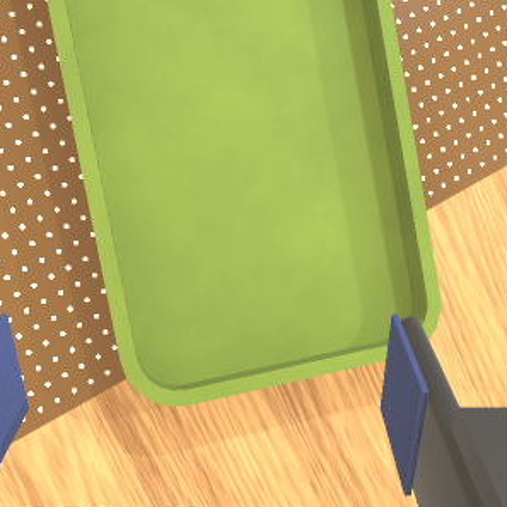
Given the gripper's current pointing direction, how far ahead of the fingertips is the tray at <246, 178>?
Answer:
21 cm forward.
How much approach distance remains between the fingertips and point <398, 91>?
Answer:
Still 22 cm.
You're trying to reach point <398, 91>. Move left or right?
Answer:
Right, judging by the image.
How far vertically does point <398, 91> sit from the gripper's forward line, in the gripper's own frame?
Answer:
That's 1 cm up, gripper frame.
